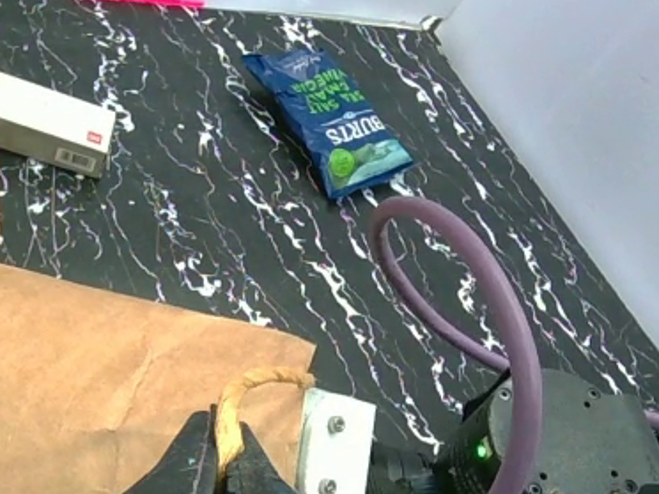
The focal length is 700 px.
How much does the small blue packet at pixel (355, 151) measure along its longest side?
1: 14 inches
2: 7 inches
2
